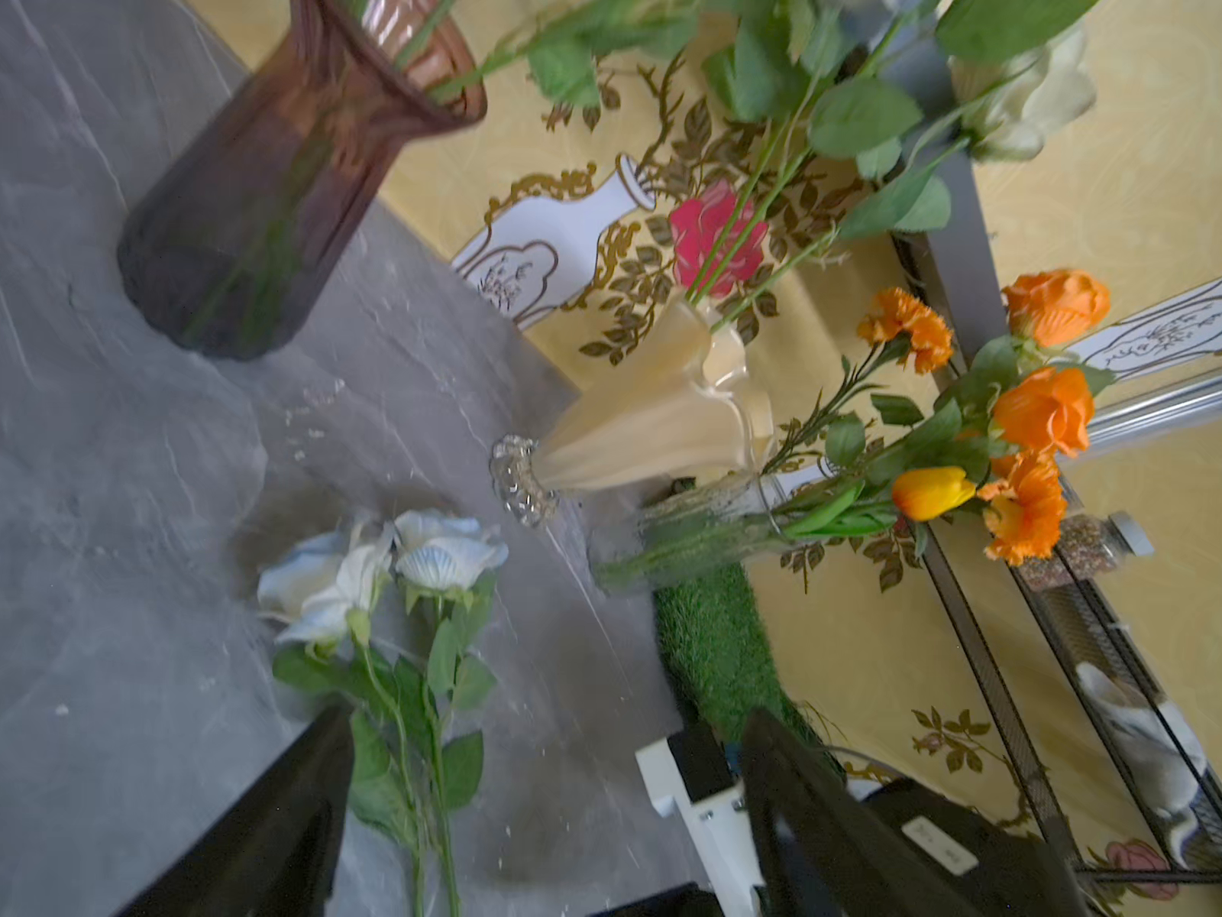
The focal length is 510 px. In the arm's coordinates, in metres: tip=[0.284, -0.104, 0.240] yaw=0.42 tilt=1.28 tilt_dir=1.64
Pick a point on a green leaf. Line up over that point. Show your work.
Green leaf: pixel (467, 750)
Going straight down, the gripper lands at: (131, 808)
Error right in the image ≈ 0.182 m
Error up in the image ≈ 0.039 m
Image right, in the arm's axes = (cos(yaw), sin(yaw)) = (cos(0.42), sin(0.42)) = (0.913, 0.408)
Image up, in the arm's axes = (-sin(yaw), cos(yaw)) = (-0.408, 0.913)
Move = error right × image right + error up × image up = 0.182 × (0.913, 0.408) + 0.039 × (-0.408, 0.913) = (0.150, 0.110) m
Goal = tip + move = (0.284, -0.104) + (0.150, 0.110) = (0.434, 0.006) m
Length of the move = √(0.150² + 0.110²) = 0.186 m
Lined up already (within 0.02 m)? 0.186 ≥ 0.02, so no
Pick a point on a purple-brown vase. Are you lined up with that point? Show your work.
Purple-brown vase: pixel (237, 234)
Going straight down, the gripper lands at: (131, 808)
Error right in the image ≈ -0.071 m (measured parallel to the ground, though from here the point appears right of the landing spot)
Error up in the image ≈ 0.220 m
Image right, in the arm's axes = (cos(yaw), sin(yaw)) = (cos(0.42), sin(0.42)) = (0.913, 0.408)
Image up, in the arm's axes = (-sin(yaw), cos(yaw)) = (-0.408, 0.913)
Move = error right × image right + error up × image up = -0.071 × (0.913, 0.408) + 0.220 × (-0.408, 0.913) = (-0.155, 0.172) m
Goal = tip + move = (0.284, -0.104) + (-0.155, 0.172) = (0.129, 0.068) m
Length of the move = √((-0.155)² + 0.172²) = 0.232 m
Lined up (within 0.02 m)? 0.232 ≥ 0.02, so no
